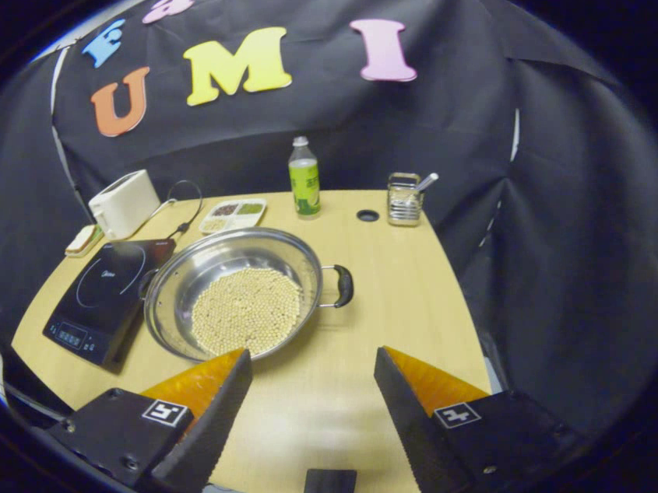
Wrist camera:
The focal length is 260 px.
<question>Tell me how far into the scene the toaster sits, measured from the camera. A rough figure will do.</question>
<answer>52 cm.</answer>
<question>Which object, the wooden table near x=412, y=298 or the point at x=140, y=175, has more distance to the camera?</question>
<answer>The point at x=140, y=175.</answer>
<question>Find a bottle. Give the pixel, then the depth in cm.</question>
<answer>x=303, y=177, 52 cm</answer>
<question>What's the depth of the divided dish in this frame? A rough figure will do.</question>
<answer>60 cm.</answer>
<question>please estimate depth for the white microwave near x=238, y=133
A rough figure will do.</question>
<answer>I can't tell, because I don't see any white microwave.</answer>
